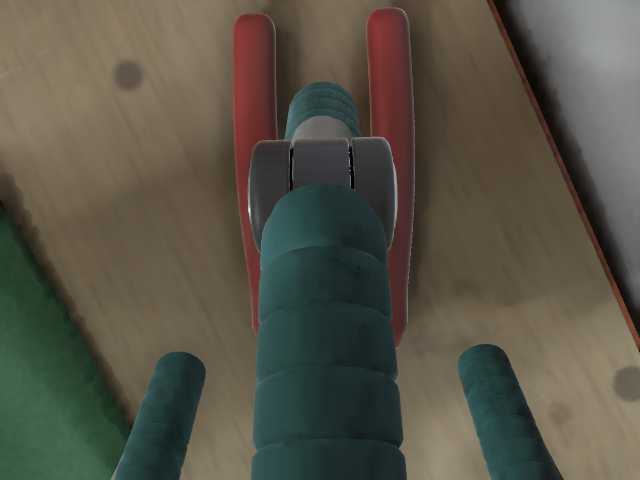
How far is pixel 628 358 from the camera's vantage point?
172 millimetres

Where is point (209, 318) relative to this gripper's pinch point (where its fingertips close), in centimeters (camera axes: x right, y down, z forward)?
(-3.8, 0.8, 4.3)

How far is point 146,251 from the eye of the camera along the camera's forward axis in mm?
174

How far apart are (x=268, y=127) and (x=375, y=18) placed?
45mm

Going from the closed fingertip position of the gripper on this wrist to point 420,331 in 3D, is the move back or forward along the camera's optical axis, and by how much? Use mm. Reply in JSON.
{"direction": "forward", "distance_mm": 42}

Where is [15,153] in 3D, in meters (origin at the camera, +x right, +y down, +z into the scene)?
(-0.098, -0.028, 0.175)

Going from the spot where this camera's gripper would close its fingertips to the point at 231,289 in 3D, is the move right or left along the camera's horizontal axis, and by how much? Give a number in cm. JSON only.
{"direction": "left", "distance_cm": 3.1}

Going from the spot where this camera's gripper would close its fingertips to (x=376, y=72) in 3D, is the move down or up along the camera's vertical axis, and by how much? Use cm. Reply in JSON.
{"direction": "up", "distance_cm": 6.7}

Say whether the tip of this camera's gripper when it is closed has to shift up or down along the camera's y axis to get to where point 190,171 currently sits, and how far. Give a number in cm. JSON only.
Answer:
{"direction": "up", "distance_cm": 3.9}

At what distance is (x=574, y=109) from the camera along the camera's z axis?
0.167 meters

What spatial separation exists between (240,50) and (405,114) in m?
0.052

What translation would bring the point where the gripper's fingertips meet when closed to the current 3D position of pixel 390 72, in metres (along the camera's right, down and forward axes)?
(0.019, -0.066, 0.027)

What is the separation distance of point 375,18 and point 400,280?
0.078 meters

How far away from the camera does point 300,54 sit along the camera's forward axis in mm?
172

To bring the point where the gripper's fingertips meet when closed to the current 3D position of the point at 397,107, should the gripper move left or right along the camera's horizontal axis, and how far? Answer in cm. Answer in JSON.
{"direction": "right", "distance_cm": 2.1}

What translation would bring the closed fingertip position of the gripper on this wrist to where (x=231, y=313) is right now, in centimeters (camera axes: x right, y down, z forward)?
(-3.1, 0.6, 4.3)

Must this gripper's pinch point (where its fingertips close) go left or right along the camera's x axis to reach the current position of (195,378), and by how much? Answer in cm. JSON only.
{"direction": "left", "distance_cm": 3.5}

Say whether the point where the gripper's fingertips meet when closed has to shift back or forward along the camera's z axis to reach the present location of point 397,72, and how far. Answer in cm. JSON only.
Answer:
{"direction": "forward", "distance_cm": 2.7}

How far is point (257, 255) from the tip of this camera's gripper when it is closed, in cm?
3.7

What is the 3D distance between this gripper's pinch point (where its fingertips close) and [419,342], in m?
0.054
